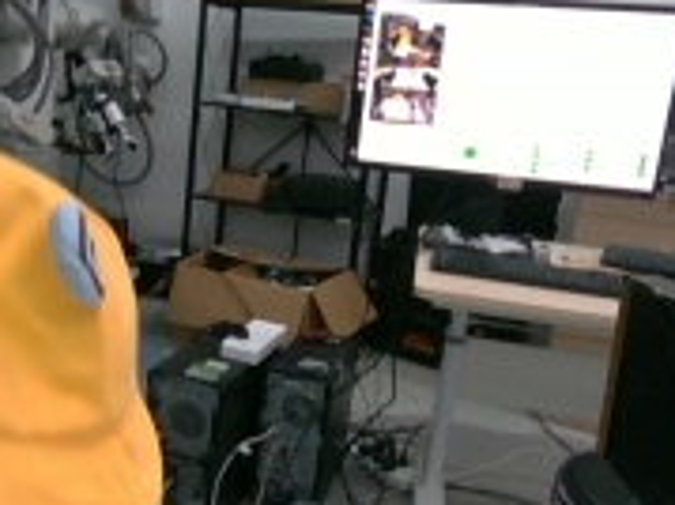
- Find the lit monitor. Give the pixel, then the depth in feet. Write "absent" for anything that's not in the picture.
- 522,92, 5.6 ft
